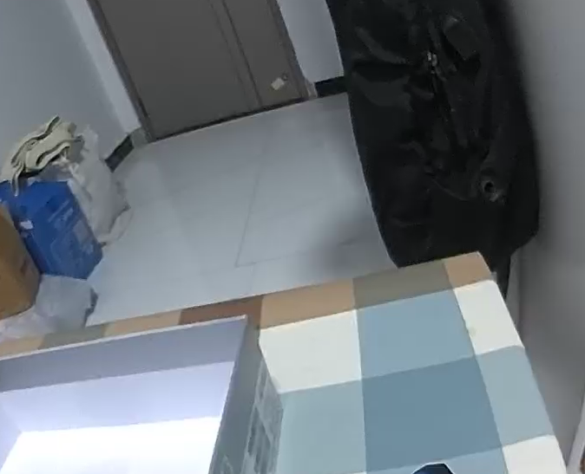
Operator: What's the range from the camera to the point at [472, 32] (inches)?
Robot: Estimated at 16.0 inches.
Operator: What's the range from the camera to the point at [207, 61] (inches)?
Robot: Estimated at 95.0 inches.
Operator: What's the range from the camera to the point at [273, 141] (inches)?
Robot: Estimated at 81.2 inches.
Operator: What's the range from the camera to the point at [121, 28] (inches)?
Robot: Estimated at 91.9 inches.
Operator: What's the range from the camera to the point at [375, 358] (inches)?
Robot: Estimated at 11.2 inches.
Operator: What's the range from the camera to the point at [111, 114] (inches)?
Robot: Estimated at 96.8 inches.
